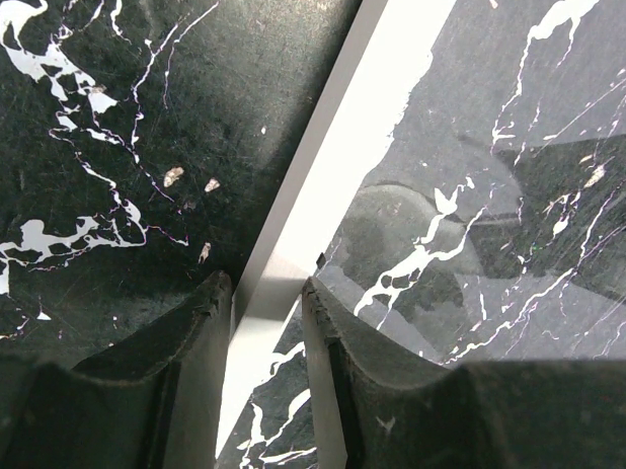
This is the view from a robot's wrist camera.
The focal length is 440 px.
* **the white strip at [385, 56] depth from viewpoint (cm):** 11.9
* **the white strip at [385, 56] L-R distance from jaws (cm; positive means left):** -3.3
